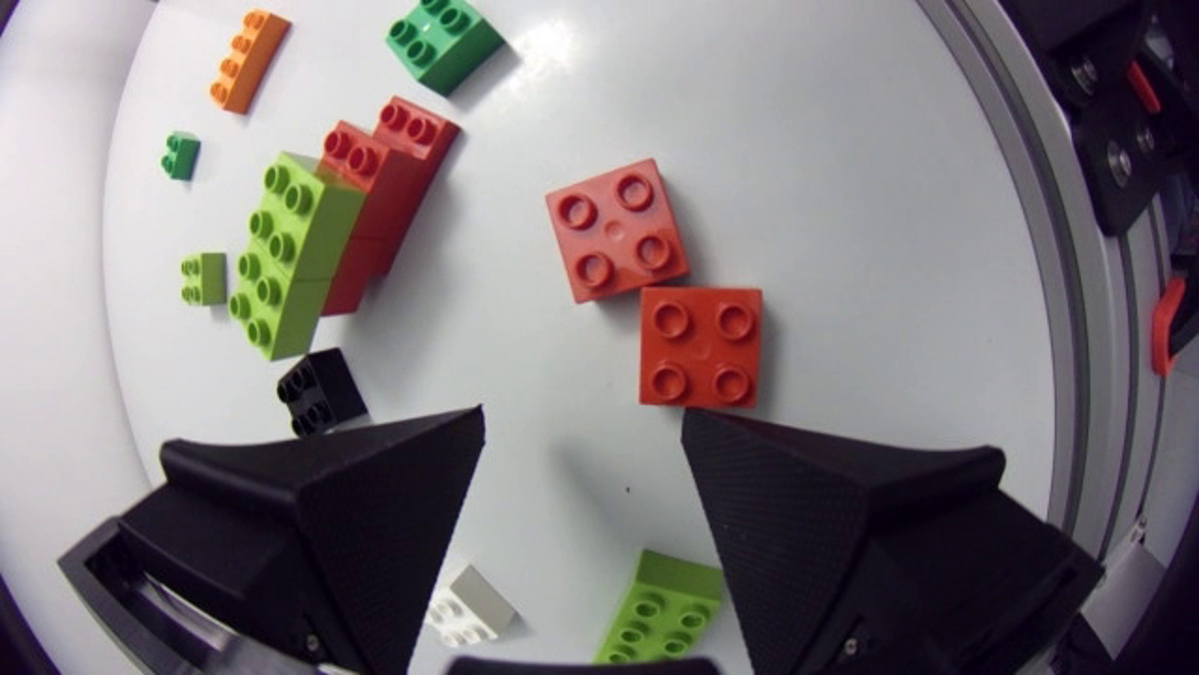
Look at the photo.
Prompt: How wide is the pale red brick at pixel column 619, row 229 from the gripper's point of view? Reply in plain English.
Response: About 3 cm, judging by the image.

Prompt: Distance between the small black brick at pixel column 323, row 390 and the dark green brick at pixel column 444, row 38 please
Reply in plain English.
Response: It's about 14 cm.

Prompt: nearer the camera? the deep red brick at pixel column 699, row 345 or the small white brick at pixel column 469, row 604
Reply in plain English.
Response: The closer one is the deep red brick.

